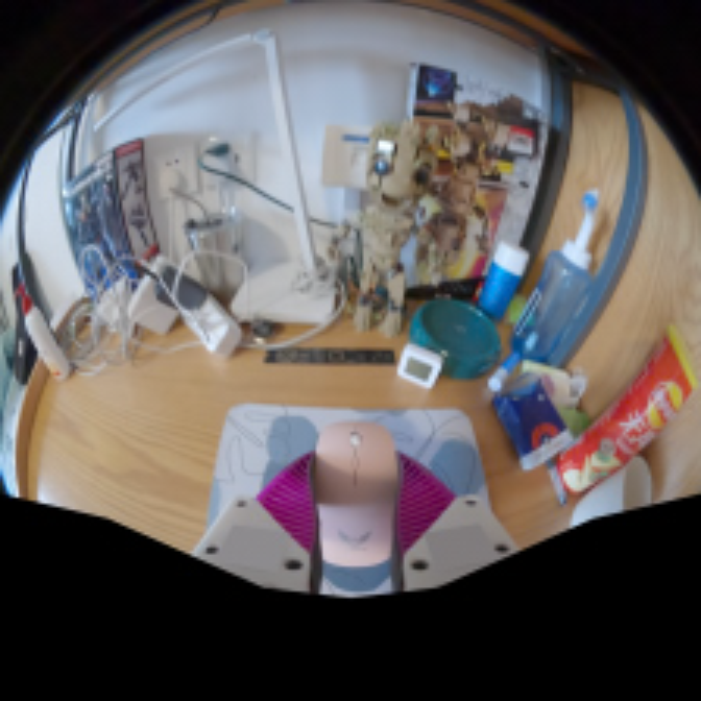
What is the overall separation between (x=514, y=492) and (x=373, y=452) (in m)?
0.199

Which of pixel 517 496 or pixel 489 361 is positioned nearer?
pixel 517 496

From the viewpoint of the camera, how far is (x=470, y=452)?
0.821 feet

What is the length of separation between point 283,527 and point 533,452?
0.883ft

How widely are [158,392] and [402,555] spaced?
328 mm

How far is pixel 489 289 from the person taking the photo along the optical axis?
35.2cm

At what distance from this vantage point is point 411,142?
0.187m

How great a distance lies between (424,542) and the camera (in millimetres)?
72

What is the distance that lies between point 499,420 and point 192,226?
473 mm

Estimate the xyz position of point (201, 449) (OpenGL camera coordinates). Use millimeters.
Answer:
(-152, -101, -235)

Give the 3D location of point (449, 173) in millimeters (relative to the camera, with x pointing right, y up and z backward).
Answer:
(121, 218, -272)

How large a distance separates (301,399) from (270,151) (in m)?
0.342

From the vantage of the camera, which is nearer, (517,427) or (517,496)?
(517,496)

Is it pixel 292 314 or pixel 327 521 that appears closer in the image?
pixel 327 521

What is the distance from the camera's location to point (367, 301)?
0.347 m

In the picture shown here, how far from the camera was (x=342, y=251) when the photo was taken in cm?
38.9

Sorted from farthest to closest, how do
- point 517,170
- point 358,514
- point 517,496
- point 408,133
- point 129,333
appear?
point 129,333, point 517,170, point 517,496, point 408,133, point 358,514

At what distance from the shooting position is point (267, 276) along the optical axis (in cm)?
40.5

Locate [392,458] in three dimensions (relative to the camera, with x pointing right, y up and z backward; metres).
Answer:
(0.022, -0.058, -0.136)

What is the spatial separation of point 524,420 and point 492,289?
18.9 centimetres

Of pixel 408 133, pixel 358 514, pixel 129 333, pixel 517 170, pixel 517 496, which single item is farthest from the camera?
pixel 129 333

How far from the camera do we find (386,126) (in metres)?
0.190

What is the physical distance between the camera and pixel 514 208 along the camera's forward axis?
0.957 feet
